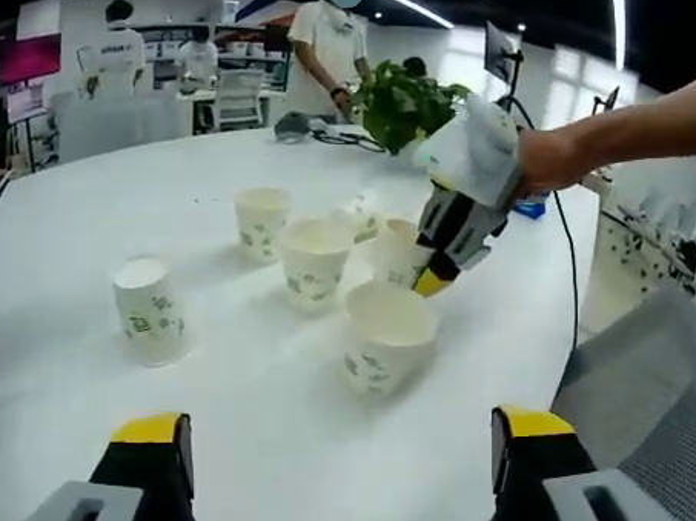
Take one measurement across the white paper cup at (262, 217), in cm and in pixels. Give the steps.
True span ≈ 9.7 cm
Endpoints: (262, 188), (262, 262)
Span in the image = 262 − 188 = 74 px
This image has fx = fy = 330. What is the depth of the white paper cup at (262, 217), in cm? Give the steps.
Distance from the camera = focal length × true span ÷ span in the image = 330 × 9.7 ÷ 74 = 43.3 cm
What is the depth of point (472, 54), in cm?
458.8
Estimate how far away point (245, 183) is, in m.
0.661
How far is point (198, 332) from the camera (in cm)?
30.7
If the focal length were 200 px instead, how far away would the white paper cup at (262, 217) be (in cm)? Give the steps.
Distance from the camera = focal length × true span ÷ span in the image = 200 × 9.7 ÷ 74 = 26.2 cm
